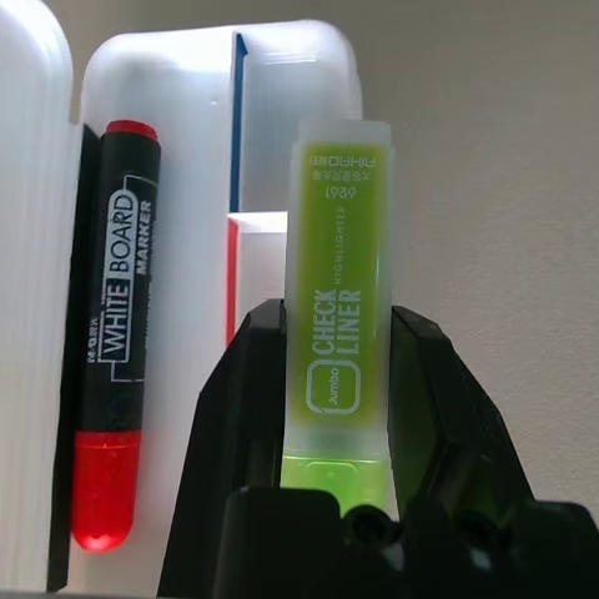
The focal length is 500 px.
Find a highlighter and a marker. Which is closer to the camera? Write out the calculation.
Highlighter: pixel (341, 298), depth ≈ 10.6 cm
Marker: pixel (116, 351), depth ≈ 14.0 cm
Comparison: 10.6 < 14.0
Answer: highlighter
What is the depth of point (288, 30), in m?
0.155
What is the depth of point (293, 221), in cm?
11.0
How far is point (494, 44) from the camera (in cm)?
16.2
